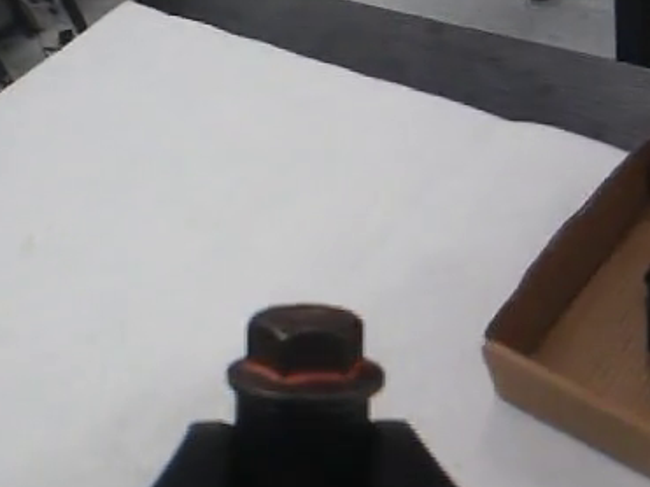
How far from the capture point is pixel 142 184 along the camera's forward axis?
58.5 centimetres

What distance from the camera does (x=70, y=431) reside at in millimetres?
451

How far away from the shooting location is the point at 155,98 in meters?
0.658

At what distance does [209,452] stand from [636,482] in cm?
29.7

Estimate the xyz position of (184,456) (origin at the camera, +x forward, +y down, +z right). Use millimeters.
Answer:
(104, 26, -17)

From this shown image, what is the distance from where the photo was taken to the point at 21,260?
563 millimetres

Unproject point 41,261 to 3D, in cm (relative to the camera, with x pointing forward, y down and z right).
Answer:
(55.7, 1.2, -18.5)

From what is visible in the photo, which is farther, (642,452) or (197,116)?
(197,116)

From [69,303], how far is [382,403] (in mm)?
217

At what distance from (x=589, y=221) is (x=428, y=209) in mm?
104

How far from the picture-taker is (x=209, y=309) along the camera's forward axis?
487 millimetres

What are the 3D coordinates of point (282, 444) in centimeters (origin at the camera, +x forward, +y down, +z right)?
(10.5, 2.5, -0.5)

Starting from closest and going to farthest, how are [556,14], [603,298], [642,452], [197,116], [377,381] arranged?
1. [377,381]
2. [642,452]
3. [603,298]
4. [197,116]
5. [556,14]

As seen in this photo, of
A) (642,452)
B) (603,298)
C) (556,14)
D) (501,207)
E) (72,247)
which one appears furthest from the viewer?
(556,14)

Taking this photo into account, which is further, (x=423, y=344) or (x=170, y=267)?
(x=170, y=267)

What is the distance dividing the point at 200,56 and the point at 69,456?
1.167 feet

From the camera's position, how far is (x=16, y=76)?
226.0cm

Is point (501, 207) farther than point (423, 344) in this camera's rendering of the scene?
Yes

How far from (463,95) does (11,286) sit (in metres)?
0.317

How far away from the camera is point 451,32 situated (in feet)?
2.020

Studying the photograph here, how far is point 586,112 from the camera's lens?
520 millimetres

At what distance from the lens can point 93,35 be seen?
0.756 m

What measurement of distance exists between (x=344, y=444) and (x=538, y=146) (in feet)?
1.404
